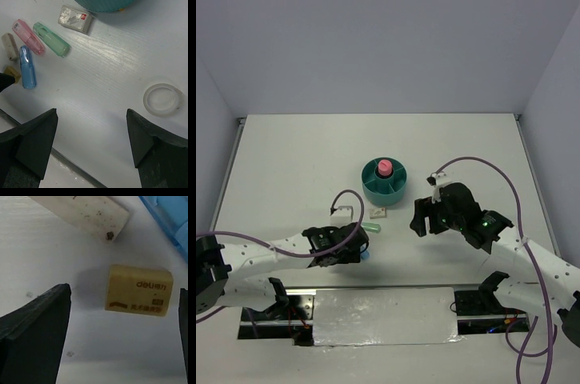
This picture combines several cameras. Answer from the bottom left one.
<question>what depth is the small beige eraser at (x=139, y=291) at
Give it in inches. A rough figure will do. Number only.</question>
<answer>6</answer>
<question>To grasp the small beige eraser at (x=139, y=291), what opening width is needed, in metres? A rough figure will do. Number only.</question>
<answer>0.03</answer>
